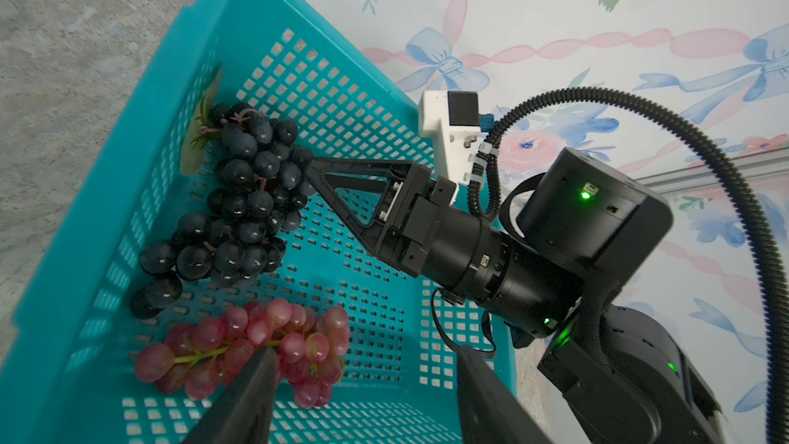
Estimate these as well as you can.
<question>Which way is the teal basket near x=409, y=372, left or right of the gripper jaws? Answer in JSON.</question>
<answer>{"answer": "right"}</answer>
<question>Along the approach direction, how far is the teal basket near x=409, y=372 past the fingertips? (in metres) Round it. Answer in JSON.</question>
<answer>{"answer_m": 0.15}</answer>
